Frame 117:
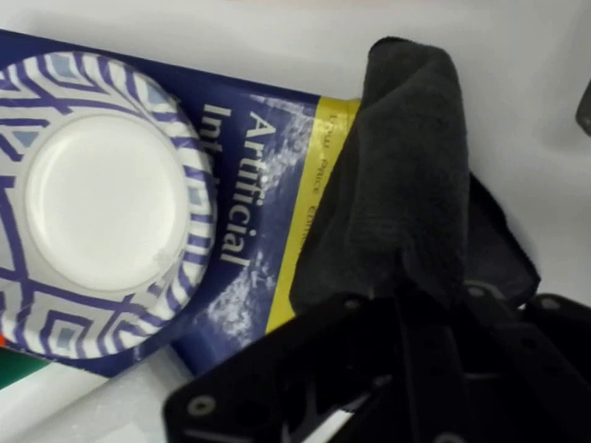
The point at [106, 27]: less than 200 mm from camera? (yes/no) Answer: no
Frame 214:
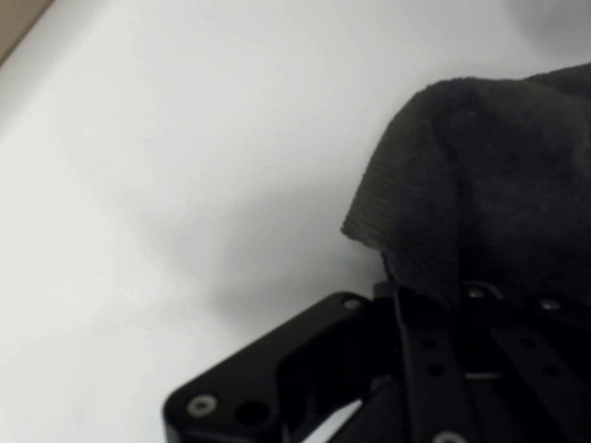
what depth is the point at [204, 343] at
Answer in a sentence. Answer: From where the picture was taken, the point at [204, 343] is about 184 mm away.
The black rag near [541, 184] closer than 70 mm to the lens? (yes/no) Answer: no
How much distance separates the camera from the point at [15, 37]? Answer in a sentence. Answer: The picture puts the point at [15, 37] at a depth of 172 mm.
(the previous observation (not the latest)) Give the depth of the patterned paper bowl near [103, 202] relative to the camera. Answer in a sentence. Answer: The distance between the lens and the patterned paper bowl near [103, 202] is 265 mm.
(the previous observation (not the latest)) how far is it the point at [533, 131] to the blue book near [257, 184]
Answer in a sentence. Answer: The blue book near [257, 184] lies at a distance from the point at [533, 131] of about 159 mm.
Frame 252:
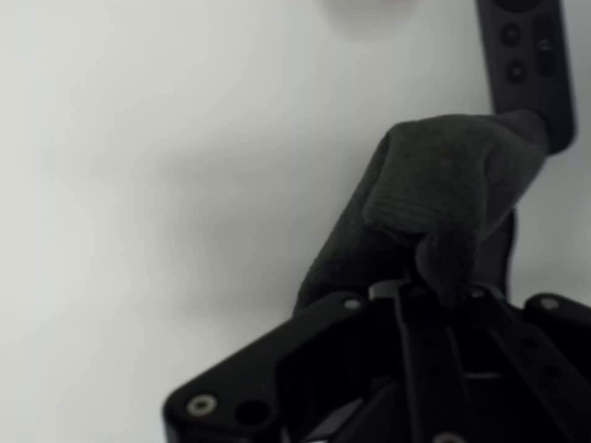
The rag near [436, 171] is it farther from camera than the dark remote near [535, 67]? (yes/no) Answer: no
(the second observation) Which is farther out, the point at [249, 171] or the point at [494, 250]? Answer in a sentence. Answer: Comparing the point at [494, 250] and the point at [249, 171], the more distant object is the point at [249, 171].
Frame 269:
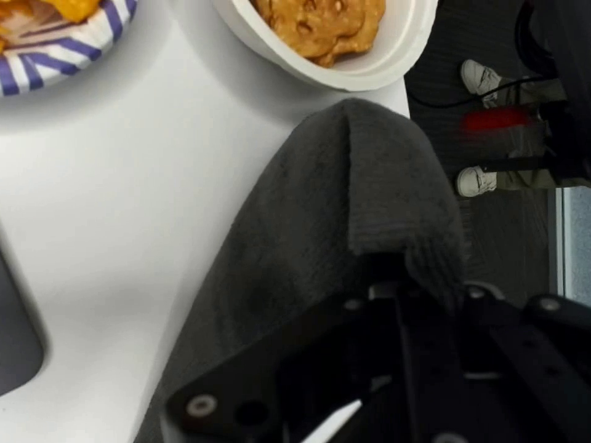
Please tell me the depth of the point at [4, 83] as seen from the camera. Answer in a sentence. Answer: The camera sees the point at [4, 83] at a depth of 166 mm.
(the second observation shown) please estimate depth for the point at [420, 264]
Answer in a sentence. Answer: The estimated depth of the point at [420, 264] from the camera is 125 mm.
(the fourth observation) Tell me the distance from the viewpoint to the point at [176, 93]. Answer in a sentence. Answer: Measured from the camera, the point at [176, 93] is 236 mm away.
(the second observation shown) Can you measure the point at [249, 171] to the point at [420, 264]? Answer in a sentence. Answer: Going straight from the point at [249, 171] to the point at [420, 264] covers 81 mm.
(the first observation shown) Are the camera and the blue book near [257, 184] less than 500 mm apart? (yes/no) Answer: yes
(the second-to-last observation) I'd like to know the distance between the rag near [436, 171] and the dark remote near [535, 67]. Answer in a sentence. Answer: The estimated distance from the dark remote near [535, 67] to the rag near [436, 171] is 153 mm.
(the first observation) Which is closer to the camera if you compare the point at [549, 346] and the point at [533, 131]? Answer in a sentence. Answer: Between the point at [549, 346] and the point at [533, 131], the one that comes first in depth is the point at [549, 346].
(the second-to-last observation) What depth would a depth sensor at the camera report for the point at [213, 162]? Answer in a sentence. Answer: Seen from the camera, the point at [213, 162] lies at a depth of 236 mm.
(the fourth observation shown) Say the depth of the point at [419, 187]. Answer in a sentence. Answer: The z-distance from the camera to the point at [419, 187] is 140 mm.
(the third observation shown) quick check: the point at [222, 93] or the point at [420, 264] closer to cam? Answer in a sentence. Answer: Looking at the point at [222, 93] and the point at [420, 264], what sits nearer the lens is the point at [420, 264].
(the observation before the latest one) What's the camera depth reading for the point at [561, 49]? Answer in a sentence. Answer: The distance from the camera to the point at [561, 49] comes out to 235 mm.
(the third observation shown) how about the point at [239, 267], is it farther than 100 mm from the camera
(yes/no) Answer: yes
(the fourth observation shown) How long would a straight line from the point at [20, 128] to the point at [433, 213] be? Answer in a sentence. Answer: The straight-line distance between the point at [20, 128] and the point at [433, 213] is 174 mm.
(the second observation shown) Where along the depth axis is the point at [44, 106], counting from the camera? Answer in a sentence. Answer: The point at [44, 106] appears at a camera distance of 179 mm.
